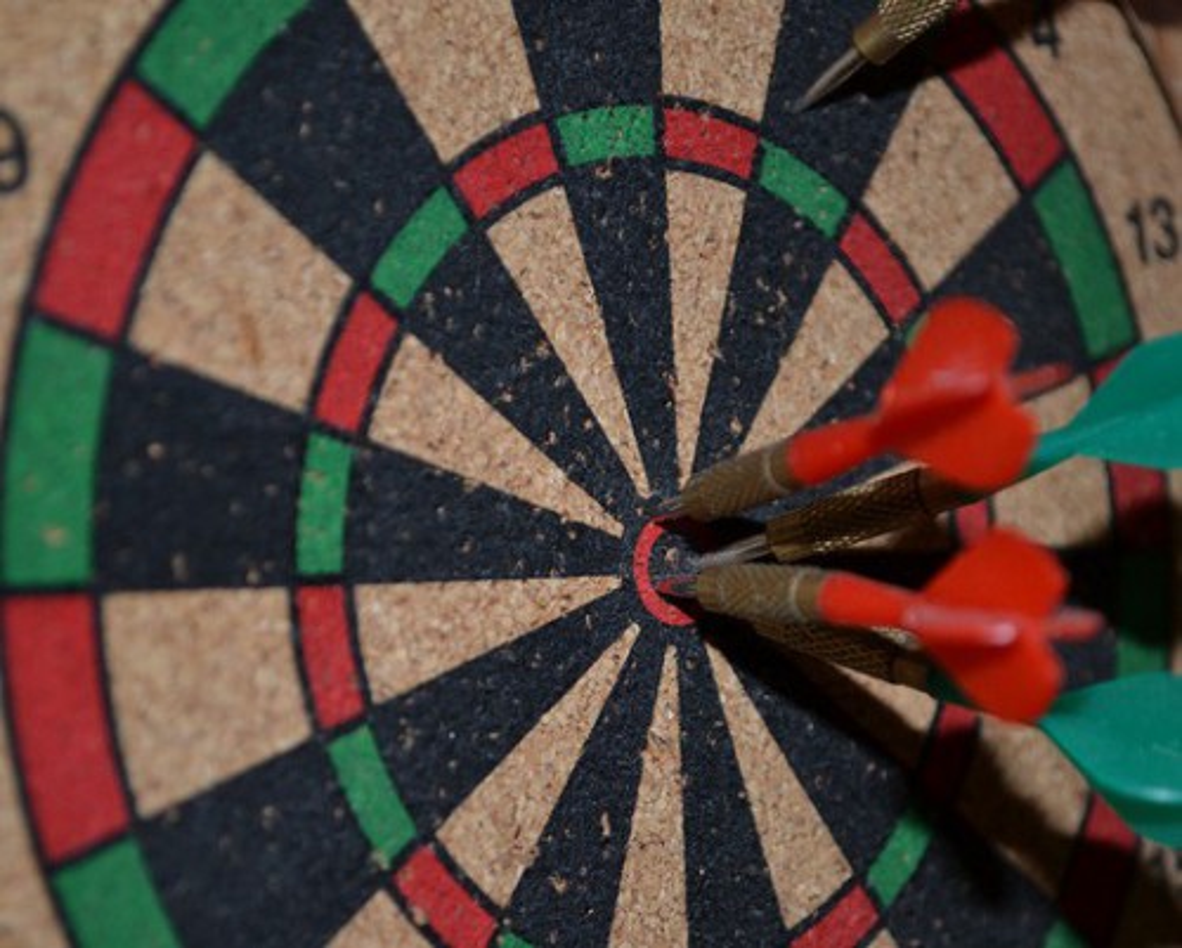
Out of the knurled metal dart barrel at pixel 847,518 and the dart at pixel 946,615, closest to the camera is the dart.
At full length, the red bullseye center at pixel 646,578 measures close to 1.7 centimetres.
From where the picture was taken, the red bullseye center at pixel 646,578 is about 37.0 centimetres away.
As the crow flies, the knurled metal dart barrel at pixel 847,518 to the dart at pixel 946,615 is 5.2 centimetres.
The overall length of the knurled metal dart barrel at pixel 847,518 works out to 4.8 centimetres.
